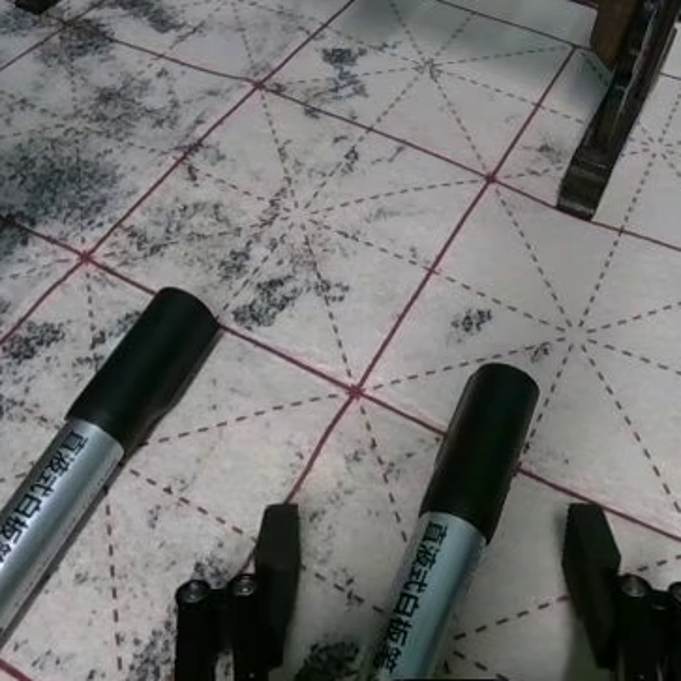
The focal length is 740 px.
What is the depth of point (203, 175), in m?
0.259
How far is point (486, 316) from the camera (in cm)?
22.8
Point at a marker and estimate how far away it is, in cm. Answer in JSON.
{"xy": [147, 372], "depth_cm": 19.5}
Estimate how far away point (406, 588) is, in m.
0.164
